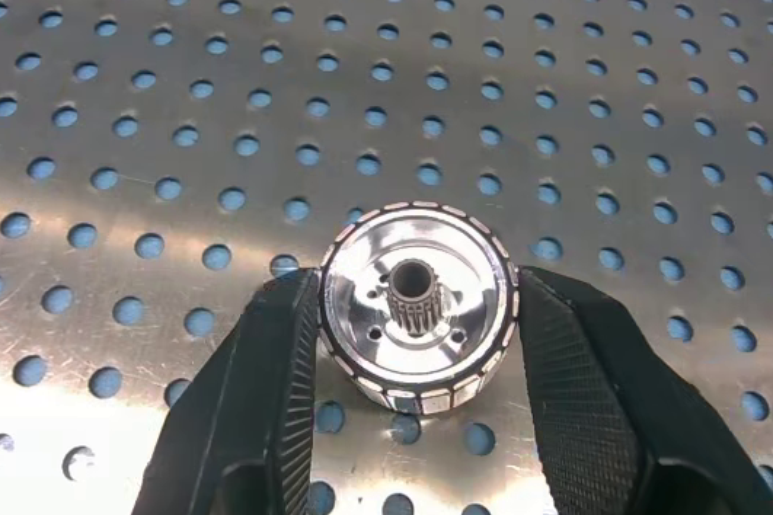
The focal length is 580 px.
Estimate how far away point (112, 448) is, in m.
0.140
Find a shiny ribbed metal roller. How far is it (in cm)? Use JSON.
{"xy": [419, 294], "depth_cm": 10.9}
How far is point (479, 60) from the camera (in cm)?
20.7
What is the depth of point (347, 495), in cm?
13.9
